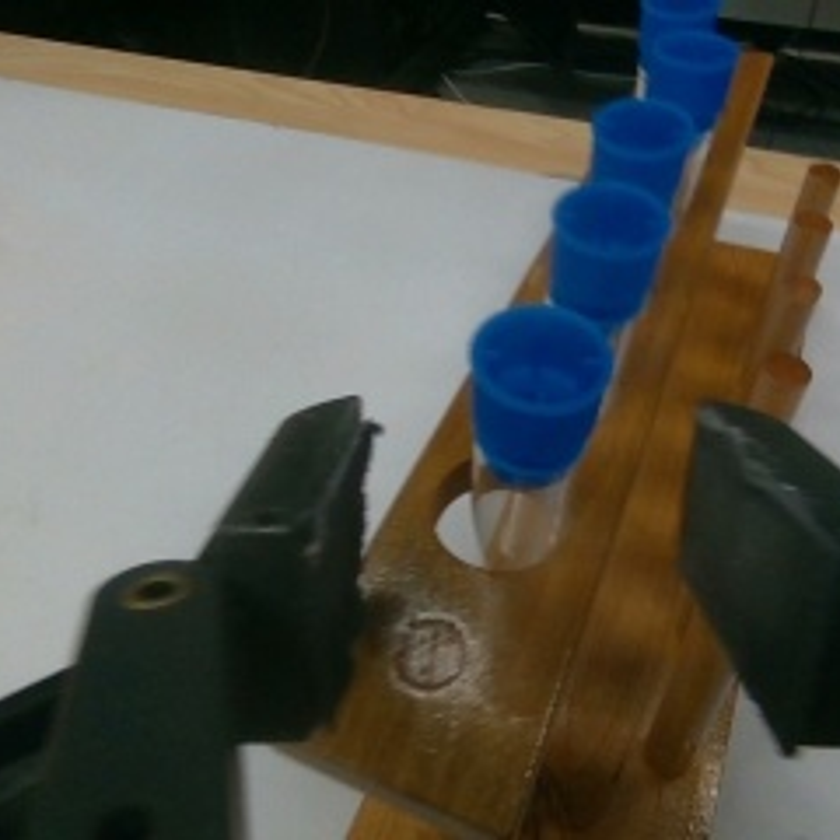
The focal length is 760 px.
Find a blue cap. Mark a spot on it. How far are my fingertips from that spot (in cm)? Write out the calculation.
Where the fingertips would meet: at (509, 463), depth ≈ 11.2 cm
Blue cap: at (540, 355), depth ≈ 7.7 cm
Ahead = object depth - fingertip depth = 7.7 - 11.2 = -3.5 cm
Right of the fingertips ≈ 0.0 cm
Down from the fingertips ≈ -1.3 cm
Straight-line distance = √(ahead² + right² + down²) = √((-3.5)² + 0.0² + (-1.3)²) = 3.7 cm
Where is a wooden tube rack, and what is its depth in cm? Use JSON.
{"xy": [516, 677], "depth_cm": 10.0}
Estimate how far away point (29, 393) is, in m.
0.271
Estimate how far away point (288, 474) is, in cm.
8.1
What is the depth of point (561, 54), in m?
1.622
